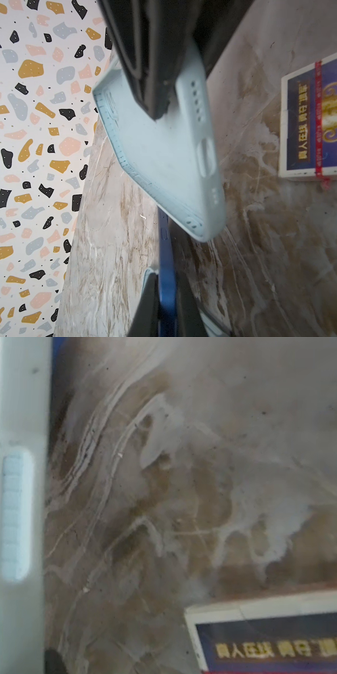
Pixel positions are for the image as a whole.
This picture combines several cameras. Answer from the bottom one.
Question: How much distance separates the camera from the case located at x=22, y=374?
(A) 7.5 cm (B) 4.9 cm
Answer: (A)

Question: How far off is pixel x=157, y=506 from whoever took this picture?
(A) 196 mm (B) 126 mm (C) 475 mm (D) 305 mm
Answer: (A)

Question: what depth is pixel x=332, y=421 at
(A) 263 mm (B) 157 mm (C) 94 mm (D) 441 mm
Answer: (B)

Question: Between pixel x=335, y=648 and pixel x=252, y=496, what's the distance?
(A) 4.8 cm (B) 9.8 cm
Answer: (A)

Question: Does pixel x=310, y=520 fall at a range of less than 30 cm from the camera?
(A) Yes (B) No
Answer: (A)

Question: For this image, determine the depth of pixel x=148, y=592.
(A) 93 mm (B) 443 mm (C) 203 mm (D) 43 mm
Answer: (C)

